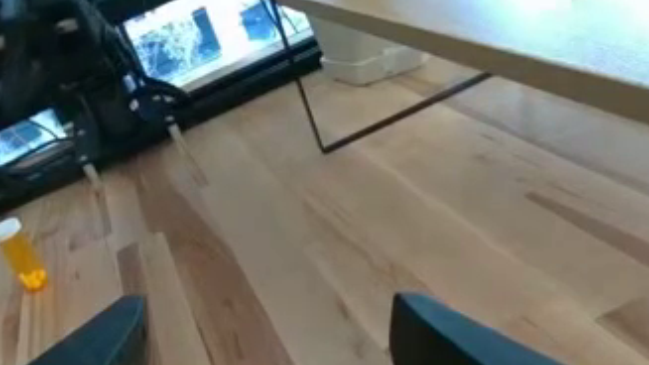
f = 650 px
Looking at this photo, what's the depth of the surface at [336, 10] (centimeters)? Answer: about 38.6 cm
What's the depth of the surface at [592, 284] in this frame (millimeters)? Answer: about 344 mm
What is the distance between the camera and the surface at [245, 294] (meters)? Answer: about 0.418 m
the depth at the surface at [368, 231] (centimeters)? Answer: about 44.2 cm
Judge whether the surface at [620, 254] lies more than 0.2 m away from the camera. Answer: yes
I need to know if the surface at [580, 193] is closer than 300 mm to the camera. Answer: no
